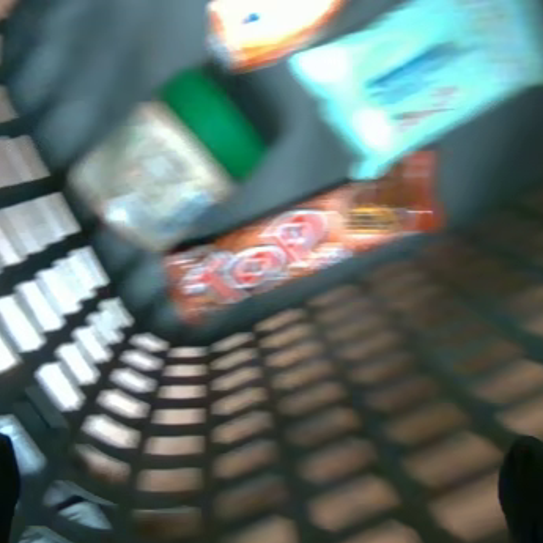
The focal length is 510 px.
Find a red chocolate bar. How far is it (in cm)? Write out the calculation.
Location: (375, 211)
Endpoints: (174, 296), (434, 188)
Size in the image = sqrt((434 - 174)^2 + (296 - 188)^2) = 282 px
Physical size: about 17.7 cm
Depth = focal length * physical size / size in the image = 510 * 17.7 / 282 = 32.0 cm
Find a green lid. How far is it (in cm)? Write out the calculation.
Location: (194, 95)
Endpoints: (176, 77), (256, 166)
Size in the image = sqrt((256 - 176)^2 + (166 - 77)^2) = 120 px
Physical size: about 6.0 cm
Depth = focal length * physical size / size in the image = 510 * 6.0 / 120 = 25.5 cm
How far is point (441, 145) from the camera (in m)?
0.317
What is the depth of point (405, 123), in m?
0.296
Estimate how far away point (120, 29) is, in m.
0.297
